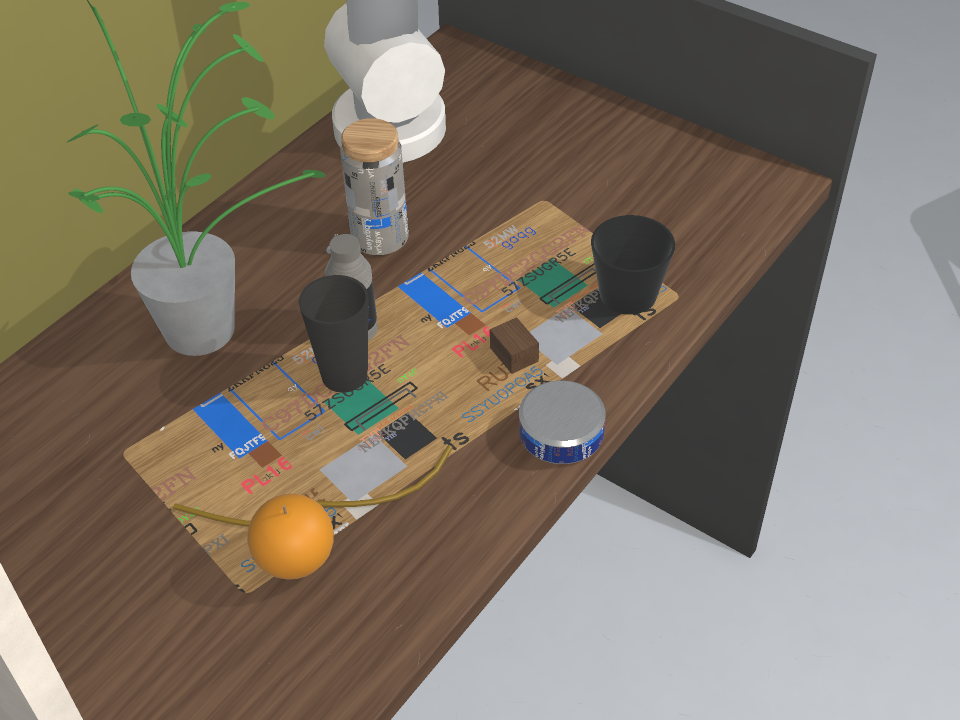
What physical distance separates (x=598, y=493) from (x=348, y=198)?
0.97 meters

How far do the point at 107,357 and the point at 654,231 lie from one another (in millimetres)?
600

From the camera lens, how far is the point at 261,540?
3.725 feet

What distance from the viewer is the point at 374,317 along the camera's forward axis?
1368 millimetres

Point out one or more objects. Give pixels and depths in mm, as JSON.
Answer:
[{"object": "can", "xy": [561, 422], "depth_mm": 1252}, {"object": "jar", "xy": [374, 185], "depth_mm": 1385}]

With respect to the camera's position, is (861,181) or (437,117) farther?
(861,181)

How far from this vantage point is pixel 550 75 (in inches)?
66.78

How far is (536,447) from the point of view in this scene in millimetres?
1252

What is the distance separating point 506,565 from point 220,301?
404mm

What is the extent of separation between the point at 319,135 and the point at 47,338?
0.43 metres

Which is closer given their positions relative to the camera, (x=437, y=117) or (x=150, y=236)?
(x=437, y=117)

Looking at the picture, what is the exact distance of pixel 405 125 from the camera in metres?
1.57

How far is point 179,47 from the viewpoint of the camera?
1.59 m

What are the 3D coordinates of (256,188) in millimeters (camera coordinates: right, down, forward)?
(-269, -206, 1553)

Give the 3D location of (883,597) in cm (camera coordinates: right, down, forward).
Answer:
(64.9, 38.2, 207.5)

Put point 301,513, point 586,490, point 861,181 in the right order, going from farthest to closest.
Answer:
point 861,181 → point 586,490 → point 301,513

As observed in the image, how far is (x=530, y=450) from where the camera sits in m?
1.26

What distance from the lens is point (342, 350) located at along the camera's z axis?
1.27m
